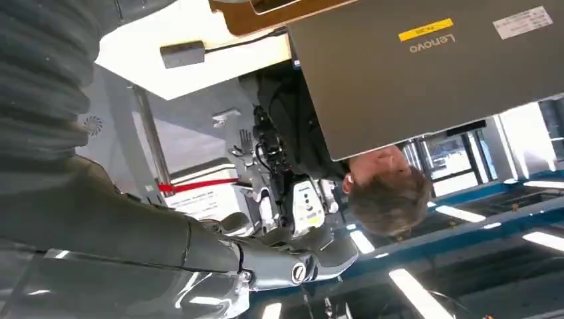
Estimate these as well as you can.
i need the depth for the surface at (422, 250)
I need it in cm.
390.5 cm

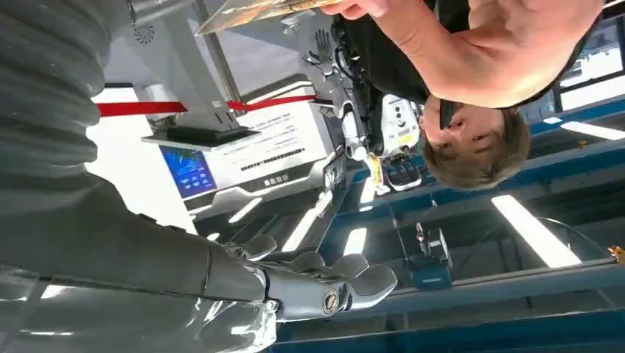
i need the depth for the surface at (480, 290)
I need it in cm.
208.7 cm

